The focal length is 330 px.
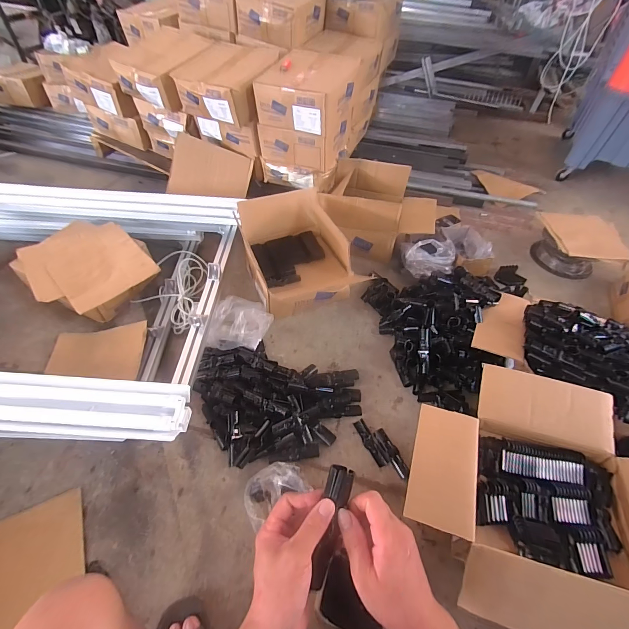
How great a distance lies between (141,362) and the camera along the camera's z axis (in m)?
0.948

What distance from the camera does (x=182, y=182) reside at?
4.331ft

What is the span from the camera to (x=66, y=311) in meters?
1.104

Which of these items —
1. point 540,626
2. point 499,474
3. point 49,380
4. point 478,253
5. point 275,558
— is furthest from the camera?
point 478,253

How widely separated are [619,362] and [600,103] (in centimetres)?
166.2

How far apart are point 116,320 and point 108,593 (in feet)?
2.938

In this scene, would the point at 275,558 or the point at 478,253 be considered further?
the point at 478,253

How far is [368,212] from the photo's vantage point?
1.207m

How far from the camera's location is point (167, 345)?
3.432 feet

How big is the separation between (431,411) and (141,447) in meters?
0.738

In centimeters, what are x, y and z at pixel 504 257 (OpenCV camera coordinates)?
(82.7, -25.0, 143.4)

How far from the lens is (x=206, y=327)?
92.7 cm

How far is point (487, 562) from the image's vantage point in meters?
0.614

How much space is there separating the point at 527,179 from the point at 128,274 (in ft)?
7.011

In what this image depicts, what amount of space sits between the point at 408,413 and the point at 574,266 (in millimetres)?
1031

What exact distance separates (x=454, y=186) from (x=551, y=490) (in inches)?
56.40

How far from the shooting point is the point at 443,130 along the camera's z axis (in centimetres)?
237.2

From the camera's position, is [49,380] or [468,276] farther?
[468,276]

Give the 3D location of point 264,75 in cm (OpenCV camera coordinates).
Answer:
(-17.7, -84.1, 116.0)

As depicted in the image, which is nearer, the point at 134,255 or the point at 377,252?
the point at 134,255

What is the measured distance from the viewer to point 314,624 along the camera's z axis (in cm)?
66.9

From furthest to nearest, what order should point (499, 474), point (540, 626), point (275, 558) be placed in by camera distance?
point (499, 474) → point (540, 626) → point (275, 558)

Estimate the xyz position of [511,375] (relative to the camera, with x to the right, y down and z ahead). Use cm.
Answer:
(48.7, 15.0, 81.7)
